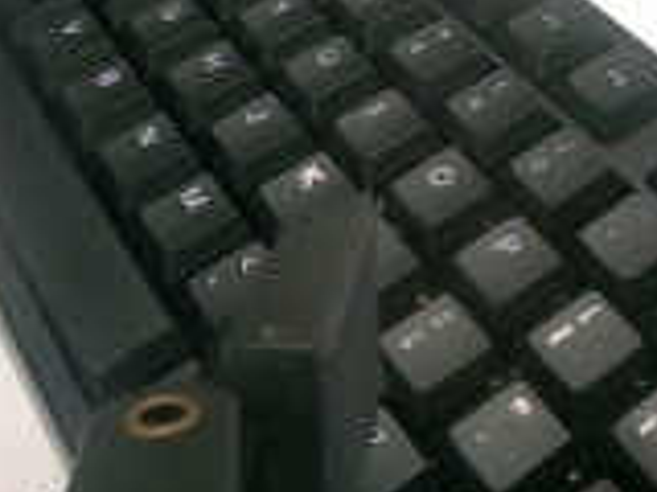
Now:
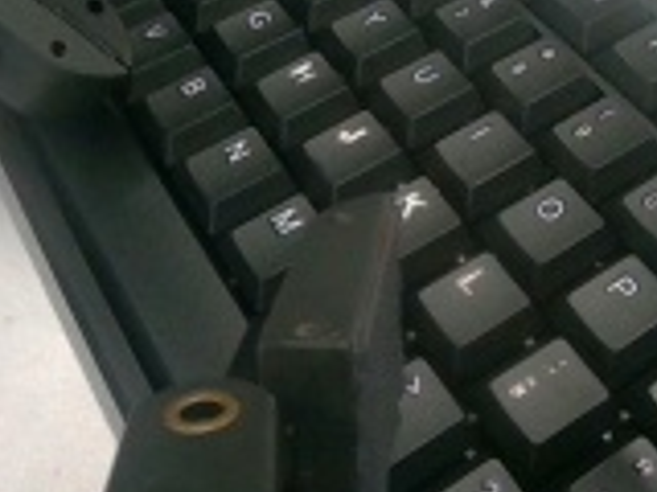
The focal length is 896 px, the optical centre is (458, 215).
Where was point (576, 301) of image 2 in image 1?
[463, 259]
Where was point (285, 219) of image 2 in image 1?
[191, 196]
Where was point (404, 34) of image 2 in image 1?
[307, 21]
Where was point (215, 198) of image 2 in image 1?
[126, 180]
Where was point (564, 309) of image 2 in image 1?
[452, 268]
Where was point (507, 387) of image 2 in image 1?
[395, 341]
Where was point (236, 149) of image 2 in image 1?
[146, 134]
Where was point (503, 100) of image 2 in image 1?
[402, 78]
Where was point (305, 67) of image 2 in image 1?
[215, 55]
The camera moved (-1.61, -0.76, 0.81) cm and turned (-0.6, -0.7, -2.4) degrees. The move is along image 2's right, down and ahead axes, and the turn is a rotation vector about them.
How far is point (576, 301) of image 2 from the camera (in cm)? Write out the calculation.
In image 1: (463, 259)
Lens distortion: small
Corrected for the turn = (463, 259) rotated by (0.6, 0.7, 2.4) degrees = (472, 250)
Parallax in x = 472 - 576 = -104 px
Pixels from centre = 472 - 458 = 14 px
Depth = (focal length × move right - pixels from centre × move ahead) / parallax = (896 × (-1.61) - 14 × 0.81) / (-104) = (-1442.56 - 11.34) / (-104) = -1453.9 / (-104) = 14.0 cm
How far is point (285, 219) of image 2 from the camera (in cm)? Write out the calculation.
In image 1: (191, 196)
Lens distortion: small
Corrected for the turn = (191, 196) rotated by (0.6, 0.7, 2.4) degrees = (204, 176)
Parallax in x = 204 - 285 = -81 px
Pixels from centre = 204 - 458 = -254 px
Depth = (focal length × move right - pixels from centre × move ahead) / parallax = (896 × (-1.61) - (-254) × 0.81) / (-81) = (-1442.56 - (-205.74)) / (-81) = -1236.82 / (-81) = 15.3 cm
